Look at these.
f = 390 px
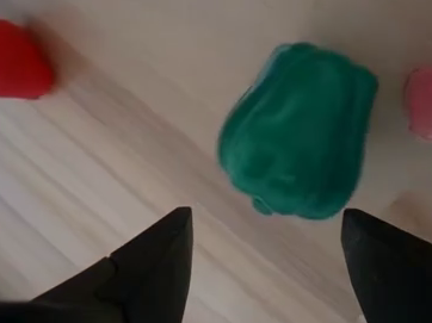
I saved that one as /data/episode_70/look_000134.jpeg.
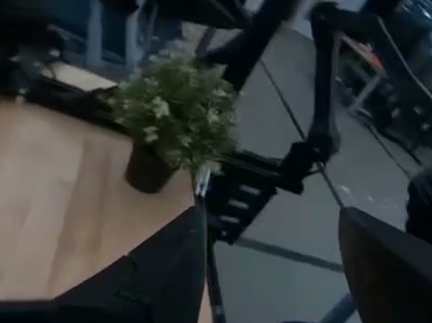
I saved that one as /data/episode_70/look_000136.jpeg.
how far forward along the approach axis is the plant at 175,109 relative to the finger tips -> 41.3 cm
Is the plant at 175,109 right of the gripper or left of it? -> left
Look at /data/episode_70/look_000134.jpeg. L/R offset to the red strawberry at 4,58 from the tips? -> left by 12.1 cm
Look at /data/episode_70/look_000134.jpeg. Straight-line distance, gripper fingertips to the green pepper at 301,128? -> 2.9 cm
